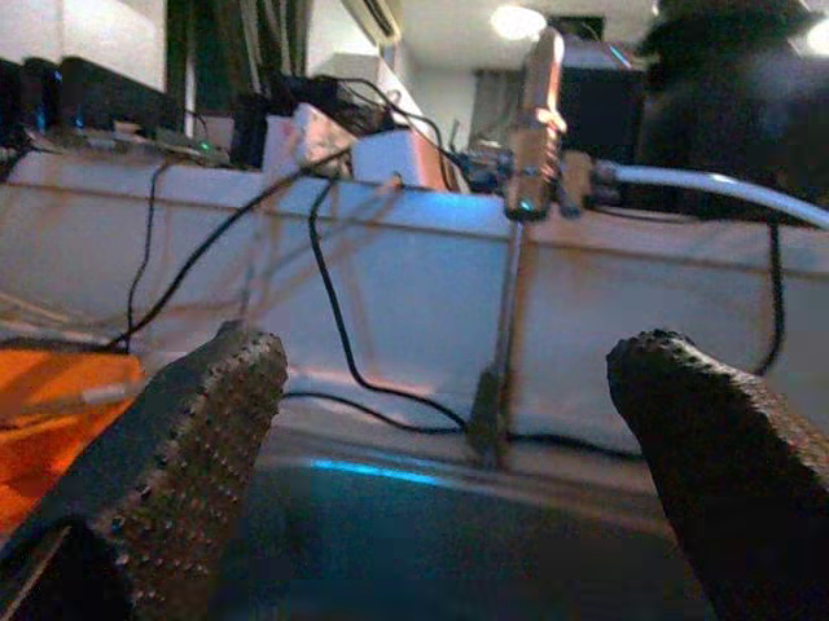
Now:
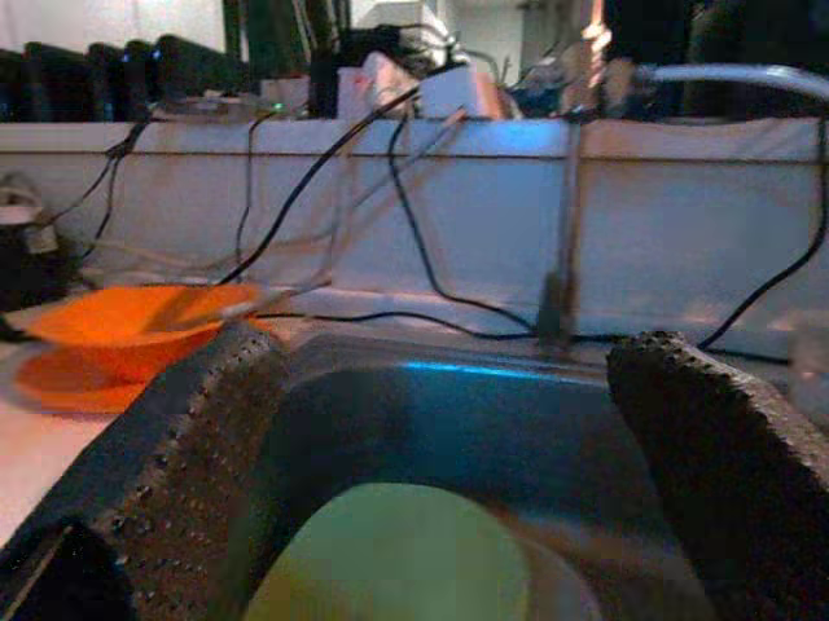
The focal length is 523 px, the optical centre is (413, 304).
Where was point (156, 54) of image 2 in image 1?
[57, 77]
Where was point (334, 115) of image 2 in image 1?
[258, 167]
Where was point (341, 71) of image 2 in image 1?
[269, 120]
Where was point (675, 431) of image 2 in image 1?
on the gripper
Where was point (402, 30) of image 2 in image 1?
[341, 83]
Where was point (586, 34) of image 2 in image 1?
[539, 115]
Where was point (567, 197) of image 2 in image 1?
[509, 284]
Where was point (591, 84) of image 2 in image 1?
[543, 173]
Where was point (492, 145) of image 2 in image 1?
[430, 218]
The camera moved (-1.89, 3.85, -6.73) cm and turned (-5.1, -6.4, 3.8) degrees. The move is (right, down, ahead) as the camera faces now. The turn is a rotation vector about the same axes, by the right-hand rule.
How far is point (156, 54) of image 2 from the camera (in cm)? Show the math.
In image 1: (57, 77)
Lens distortion: small
Corrected for the turn = (57, 77) rotated by (5.1, 6.4, -3.8) degrees = (110, 59)
Parallax in x = 110 - 156 = -46 px
Pixels from centre = 110 - 413 = -303 px
Depth = (focal length · move right - pixels from centre · move ahead) / parallax = (523 · (-1.89) - (-303) · (-6.73)) / (-46) = (-988.47 - 2039.19) / (-46) = -3027.66 / (-46) = 65.8 cm
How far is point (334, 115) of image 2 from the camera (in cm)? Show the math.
In image 1: (258, 167)
Lens distortion: small
Corrected for the turn = (258, 167) rotated by (5.1, 6.4, -3.8) degrees = (306, 129)
Parallax in x = 306 - 334 = -28 px
Pixels from centre = 306 - 413 = -107 px
Depth = (focal length · move right - pixels from centre · move ahead) / parallax = (523 · (-1.89) - (-107) · (-6.73)) / (-28) = (-988.47 - 720.11) / (-28) = -1708.58 / (-28) = 61.0 cm
